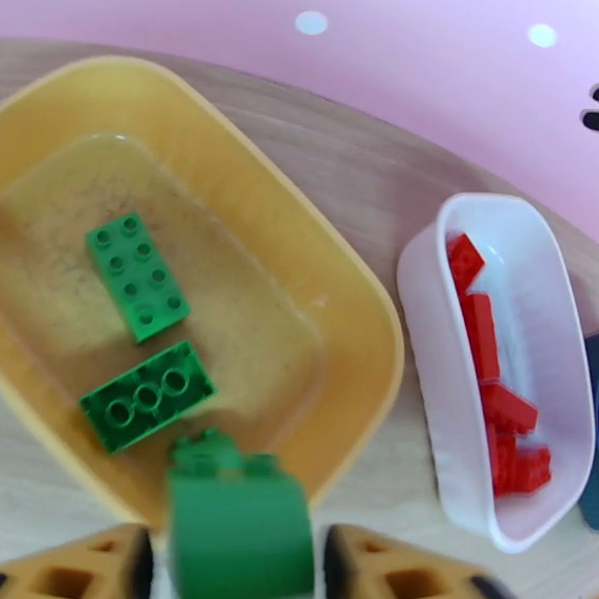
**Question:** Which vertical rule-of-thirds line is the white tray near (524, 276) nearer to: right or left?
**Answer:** right

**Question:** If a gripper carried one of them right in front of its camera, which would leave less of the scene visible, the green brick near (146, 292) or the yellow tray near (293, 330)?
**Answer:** the yellow tray

